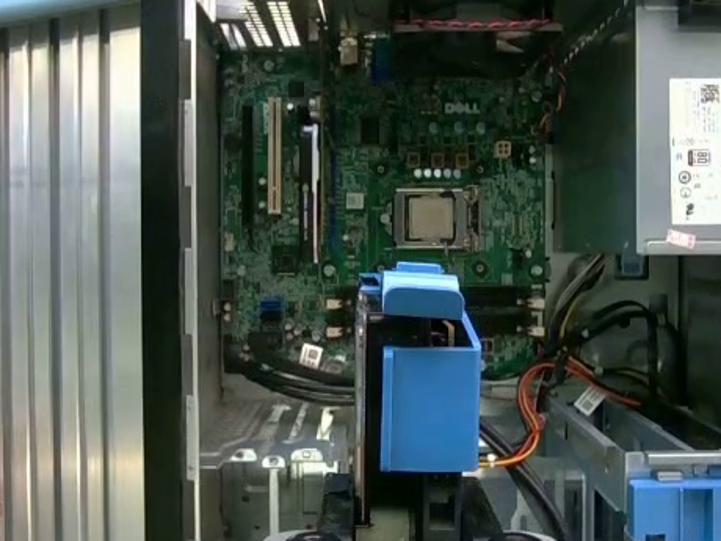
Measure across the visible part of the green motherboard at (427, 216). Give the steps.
Physical span ≈ 24.4 cm
Endpoints: (222, 198), (544, 227)
Span in pixels = √((544 − 222)² + (227 − 198)²) = 323 px
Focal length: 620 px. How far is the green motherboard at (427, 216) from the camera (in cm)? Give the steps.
Depth = focal length × physical span ÷ span in pixels = 620 × 24.4 ÷ 323 = 46.8 cm
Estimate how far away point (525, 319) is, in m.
0.459
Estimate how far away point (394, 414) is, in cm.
12.1
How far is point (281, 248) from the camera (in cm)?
46.7
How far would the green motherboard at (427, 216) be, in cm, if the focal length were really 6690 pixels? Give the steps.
Depth = focal length × physical span ÷ span in pixels = 6690 × 24.4 ÷ 323 = 505.4 cm
